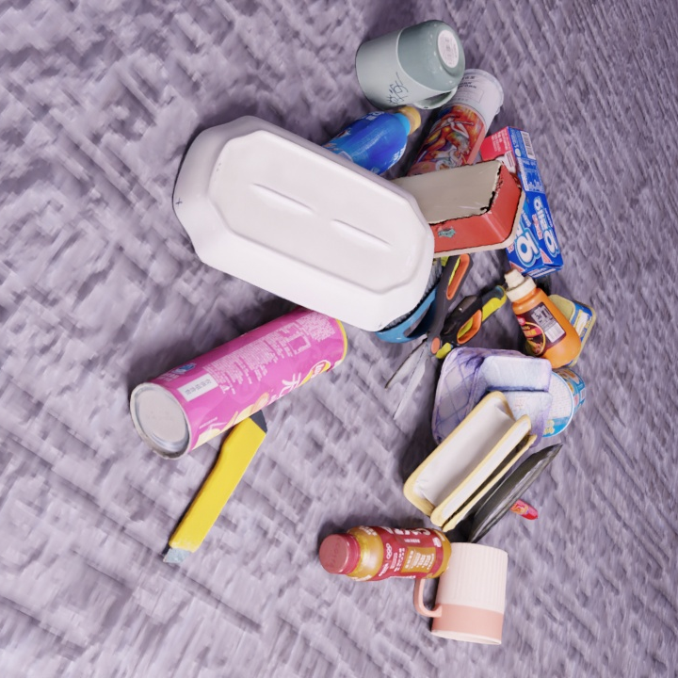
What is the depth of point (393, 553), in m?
0.905
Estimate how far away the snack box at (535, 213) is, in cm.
120.9
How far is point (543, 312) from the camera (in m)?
1.153
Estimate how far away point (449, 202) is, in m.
0.939
